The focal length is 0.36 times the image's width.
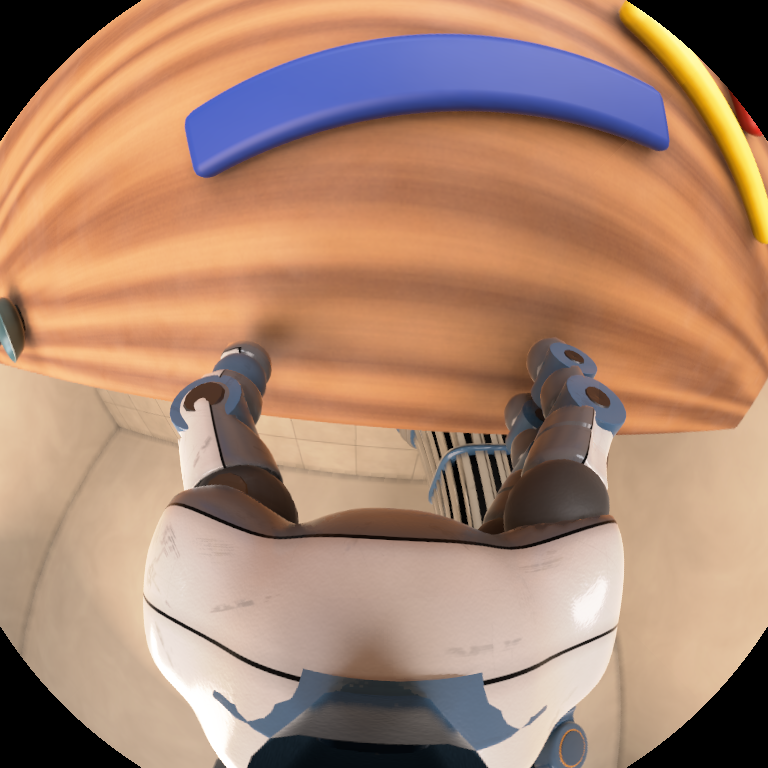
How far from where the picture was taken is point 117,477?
3.938 feet

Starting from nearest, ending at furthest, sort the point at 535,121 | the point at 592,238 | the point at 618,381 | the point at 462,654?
1. the point at 462,654
2. the point at 535,121
3. the point at 592,238
4. the point at 618,381

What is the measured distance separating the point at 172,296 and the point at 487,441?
67.5cm

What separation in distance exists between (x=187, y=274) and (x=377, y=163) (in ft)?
0.329

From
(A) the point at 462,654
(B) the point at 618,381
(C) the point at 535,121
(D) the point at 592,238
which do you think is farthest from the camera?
(B) the point at 618,381

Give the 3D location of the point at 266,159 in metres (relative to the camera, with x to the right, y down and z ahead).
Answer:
(-0.045, -0.086, 0.073)

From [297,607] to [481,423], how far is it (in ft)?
0.476

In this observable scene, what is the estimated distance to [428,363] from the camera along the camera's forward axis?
0.128m

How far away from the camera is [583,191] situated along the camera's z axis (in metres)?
0.070

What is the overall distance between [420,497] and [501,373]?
145.9cm

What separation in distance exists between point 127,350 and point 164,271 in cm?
8.3

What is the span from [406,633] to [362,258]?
0.110 m

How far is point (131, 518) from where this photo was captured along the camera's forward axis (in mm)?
1024

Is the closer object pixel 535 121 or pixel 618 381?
pixel 535 121

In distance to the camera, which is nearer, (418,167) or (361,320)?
(418,167)

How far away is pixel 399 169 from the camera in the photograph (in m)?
0.077

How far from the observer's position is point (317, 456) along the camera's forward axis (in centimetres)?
143.9

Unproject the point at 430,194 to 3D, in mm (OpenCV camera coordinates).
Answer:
(17, -69, 82)

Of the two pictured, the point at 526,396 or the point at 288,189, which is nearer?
the point at 288,189

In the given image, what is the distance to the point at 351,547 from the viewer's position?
31 millimetres

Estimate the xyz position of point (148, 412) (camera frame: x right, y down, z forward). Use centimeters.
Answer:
(-159.1, 19.3, 136.1)

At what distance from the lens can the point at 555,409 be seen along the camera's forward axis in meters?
0.073

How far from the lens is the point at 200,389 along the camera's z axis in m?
0.075
